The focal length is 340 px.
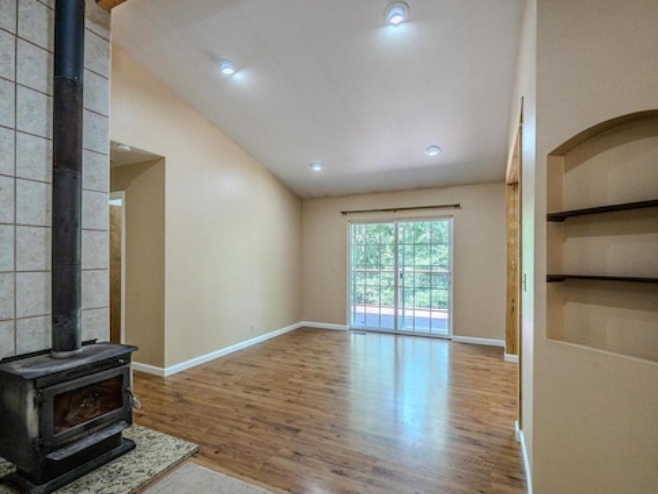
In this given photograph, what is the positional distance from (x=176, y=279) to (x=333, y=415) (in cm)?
230

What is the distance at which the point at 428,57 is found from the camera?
3.09 m

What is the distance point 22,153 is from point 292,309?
4.75 metres

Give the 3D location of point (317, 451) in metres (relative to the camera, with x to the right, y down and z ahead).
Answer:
(-0.09, 1.40, 2.33)

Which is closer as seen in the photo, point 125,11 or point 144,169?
point 125,11

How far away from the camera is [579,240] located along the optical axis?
6.00ft

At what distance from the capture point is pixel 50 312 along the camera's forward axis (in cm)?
223

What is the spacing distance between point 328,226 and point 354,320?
5.91ft

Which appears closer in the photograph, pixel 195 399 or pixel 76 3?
pixel 76 3

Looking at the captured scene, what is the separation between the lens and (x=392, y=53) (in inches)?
121

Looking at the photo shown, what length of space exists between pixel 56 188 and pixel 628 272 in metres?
3.11

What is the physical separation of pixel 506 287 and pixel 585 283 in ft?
10.7

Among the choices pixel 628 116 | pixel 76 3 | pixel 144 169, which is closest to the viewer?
pixel 628 116

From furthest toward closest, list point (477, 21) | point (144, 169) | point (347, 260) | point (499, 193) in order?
point (347, 260)
point (499, 193)
point (144, 169)
point (477, 21)

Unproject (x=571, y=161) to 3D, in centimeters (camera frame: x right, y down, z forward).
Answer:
(126, -44, 187)

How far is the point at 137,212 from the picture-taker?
393 centimetres

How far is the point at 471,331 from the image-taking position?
5.41 metres

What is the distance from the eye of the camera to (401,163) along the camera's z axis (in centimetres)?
503

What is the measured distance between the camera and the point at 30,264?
7.05 feet

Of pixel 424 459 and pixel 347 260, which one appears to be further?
pixel 347 260

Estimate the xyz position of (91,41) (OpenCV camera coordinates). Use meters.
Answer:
(-1.77, -1.52, 2.53)

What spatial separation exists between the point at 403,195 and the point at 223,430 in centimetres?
454

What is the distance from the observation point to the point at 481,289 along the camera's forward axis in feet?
17.6
